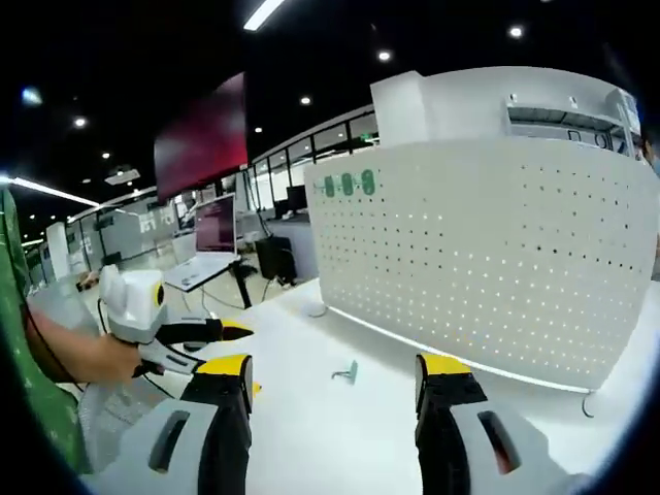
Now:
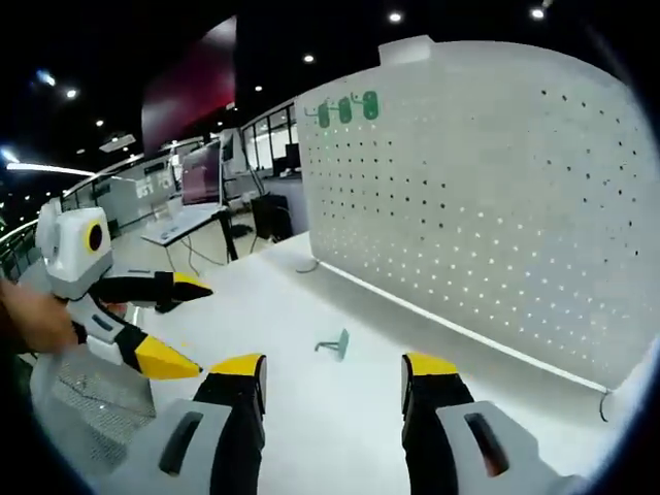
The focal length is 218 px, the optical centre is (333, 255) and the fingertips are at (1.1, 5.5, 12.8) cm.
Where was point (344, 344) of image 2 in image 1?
[354, 372]
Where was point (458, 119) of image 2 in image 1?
[445, 193]
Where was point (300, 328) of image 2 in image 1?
[315, 362]
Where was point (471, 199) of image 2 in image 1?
[463, 258]
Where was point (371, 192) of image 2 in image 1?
[373, 251]
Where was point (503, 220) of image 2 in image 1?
[489, 274]
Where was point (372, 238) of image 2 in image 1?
[375, 287]
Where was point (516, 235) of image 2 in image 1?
[501, 284]
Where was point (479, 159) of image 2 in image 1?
[466, 222]
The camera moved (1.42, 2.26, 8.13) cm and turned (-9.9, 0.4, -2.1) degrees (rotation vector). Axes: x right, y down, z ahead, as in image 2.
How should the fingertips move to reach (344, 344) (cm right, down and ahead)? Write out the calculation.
Same point in image 1: (354, 372)
Lens distortion: too large to triangulate
Depth ≈ 27.6 cm
Right of the camera ≈ 1.4 cm
Down from the camera ≈ 11.9 cm
From the fingertips = (right, down, depth) − fingertips = (1.4, 11.9, 27.6) − (1.1, 5.5, 12.8) = (0.3, 6.4, 14.8) cm
Would the fingertips close on that exact spot? no
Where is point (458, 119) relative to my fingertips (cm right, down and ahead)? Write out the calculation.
Same point in image 1: (445, 193)
Lens distortion: too large to triangulate
Depth ≈ 17.8 cm
Right of the camera ≈ 13.9 cm
Down from the camera ≈ -15.2 cm
From the fingertips = (right, down, depth) − fingertips = (13.9, -15.2, 17.8) − (1.1, 5.5, 12.8) = (12.8, -20.7, 5.0) cm
Would the fingertips close on that exact spot? no
